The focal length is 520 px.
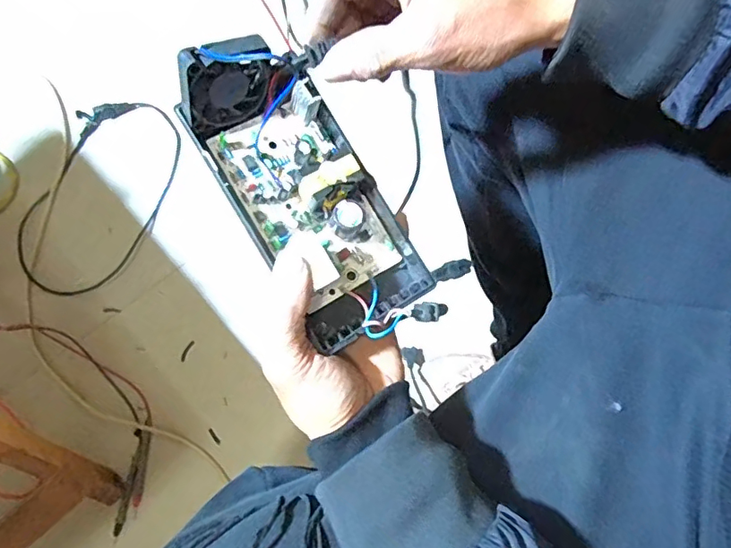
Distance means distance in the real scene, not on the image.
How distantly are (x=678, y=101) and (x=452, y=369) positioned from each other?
50.6 cm

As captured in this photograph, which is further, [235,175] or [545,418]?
[545,418]

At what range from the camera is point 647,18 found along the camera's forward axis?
262 millimetres

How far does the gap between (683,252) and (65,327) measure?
83.5 centimetres

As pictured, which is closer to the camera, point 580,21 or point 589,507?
point 580,21

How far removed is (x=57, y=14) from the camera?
3.164 ft

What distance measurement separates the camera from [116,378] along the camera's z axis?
0.81 meters

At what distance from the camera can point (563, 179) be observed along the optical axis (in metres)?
0.44

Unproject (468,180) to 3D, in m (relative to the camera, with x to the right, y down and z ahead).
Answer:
(0.110, -0.101, 0.561)

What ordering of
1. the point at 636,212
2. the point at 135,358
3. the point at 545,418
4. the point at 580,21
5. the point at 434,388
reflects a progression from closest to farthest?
the point at 580,21 < the point at 545,418 < the point at 636,212 < the point at 434,388 < the point at 135,358

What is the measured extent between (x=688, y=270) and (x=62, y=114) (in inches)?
38.19

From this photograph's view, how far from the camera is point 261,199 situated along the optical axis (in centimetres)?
31.6

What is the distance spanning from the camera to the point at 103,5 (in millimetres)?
960

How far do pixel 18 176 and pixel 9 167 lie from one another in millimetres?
21

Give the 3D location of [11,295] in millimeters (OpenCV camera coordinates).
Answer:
(-580, 36, 853)

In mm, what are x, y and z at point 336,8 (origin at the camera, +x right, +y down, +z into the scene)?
(-16, -150, 293)

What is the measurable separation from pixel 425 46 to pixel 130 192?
0.74 metres

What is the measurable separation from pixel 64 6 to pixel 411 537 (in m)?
1.11

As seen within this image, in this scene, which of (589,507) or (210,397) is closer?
(589,507)

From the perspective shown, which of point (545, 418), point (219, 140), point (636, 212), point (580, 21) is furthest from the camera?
point (636, 212)

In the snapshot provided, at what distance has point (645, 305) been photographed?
366 mm

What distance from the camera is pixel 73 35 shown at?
949mm

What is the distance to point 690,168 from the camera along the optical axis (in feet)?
1.30
